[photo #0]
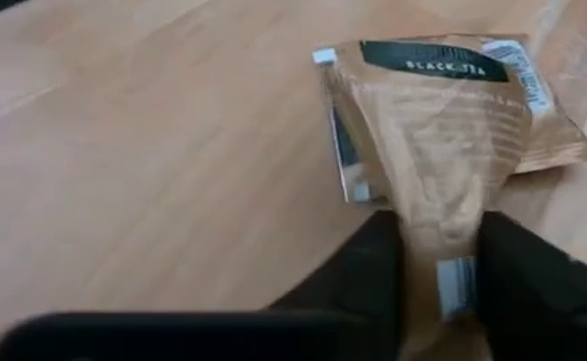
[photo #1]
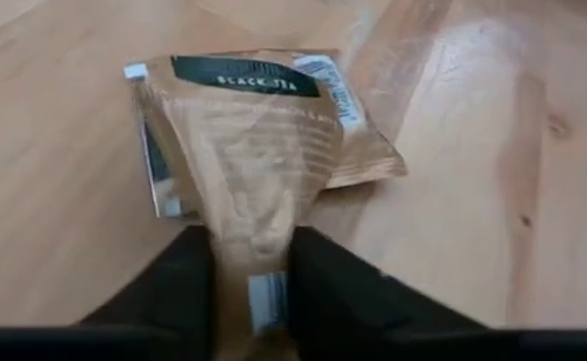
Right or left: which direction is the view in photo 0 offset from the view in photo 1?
left
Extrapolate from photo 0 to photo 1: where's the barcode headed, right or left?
left
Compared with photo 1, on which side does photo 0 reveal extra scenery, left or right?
left
